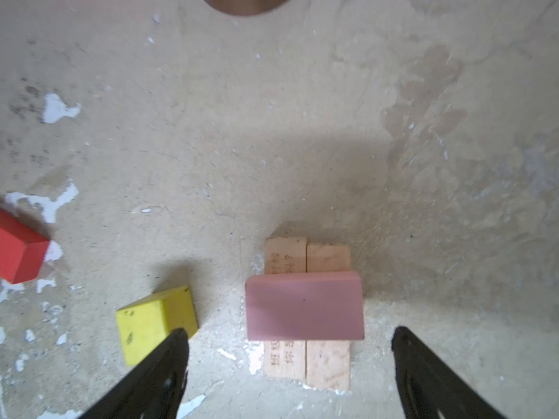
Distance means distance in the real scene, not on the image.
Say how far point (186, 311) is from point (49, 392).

12.7 cm

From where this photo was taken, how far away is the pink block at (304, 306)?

11.9 cm

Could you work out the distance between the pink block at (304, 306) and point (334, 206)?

6.0 cm

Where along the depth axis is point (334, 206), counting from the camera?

14.7 cm

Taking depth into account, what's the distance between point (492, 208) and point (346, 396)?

13.6 cm

